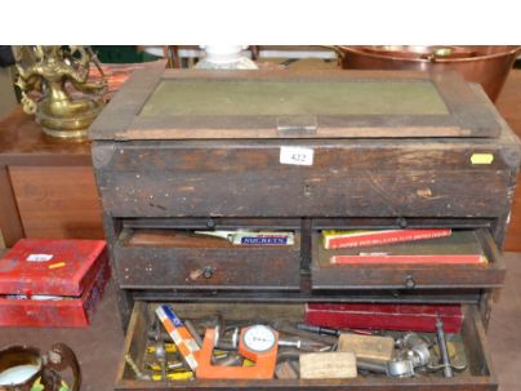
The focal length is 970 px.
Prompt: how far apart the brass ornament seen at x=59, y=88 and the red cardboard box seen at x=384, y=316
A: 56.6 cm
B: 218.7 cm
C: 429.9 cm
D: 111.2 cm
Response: A

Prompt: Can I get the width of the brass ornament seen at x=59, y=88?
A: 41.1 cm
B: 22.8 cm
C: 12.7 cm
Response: C

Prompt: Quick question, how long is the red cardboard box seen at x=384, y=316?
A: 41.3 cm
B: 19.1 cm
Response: B

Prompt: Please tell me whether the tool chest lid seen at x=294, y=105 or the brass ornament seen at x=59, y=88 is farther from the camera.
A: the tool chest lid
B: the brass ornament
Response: B

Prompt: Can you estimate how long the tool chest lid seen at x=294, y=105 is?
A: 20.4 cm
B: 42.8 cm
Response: B

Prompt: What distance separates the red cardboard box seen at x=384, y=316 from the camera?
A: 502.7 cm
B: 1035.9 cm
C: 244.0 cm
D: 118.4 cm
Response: D

